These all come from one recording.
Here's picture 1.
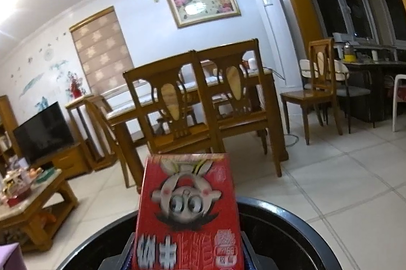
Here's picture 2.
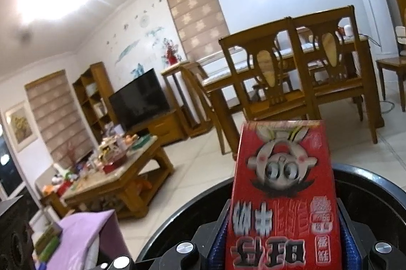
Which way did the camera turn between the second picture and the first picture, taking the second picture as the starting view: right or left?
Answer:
Right
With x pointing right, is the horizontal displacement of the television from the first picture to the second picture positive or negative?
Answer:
Positive
